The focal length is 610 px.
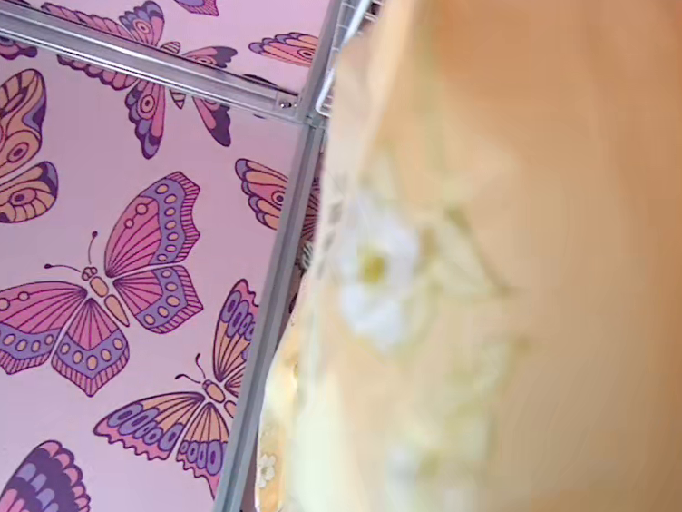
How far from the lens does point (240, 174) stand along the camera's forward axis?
0.884 m

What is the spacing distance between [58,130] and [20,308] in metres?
0.201

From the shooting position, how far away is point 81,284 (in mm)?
852

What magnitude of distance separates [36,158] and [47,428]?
0.971 ft

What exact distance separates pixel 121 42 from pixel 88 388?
391 millimetres

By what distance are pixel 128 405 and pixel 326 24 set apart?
0.499 meters

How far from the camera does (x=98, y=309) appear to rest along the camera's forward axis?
2.795 ft

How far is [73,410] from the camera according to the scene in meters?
0.839

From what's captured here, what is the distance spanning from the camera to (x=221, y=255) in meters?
0.872

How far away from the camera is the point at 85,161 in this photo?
86.4cm

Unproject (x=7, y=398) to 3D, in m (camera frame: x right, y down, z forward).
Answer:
(-0.356, 0.149, 0.834)

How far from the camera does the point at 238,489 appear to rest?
827 millimetres

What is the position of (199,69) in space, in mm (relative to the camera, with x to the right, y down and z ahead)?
(-167, -224, 861)

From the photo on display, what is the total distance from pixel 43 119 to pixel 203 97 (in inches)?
6.93

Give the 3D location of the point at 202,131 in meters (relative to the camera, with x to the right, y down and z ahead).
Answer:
(-0.166, -0.154, 0.882)

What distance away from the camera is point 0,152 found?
0.854m

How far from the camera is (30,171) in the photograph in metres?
0.856

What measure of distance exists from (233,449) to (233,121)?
1.297ft
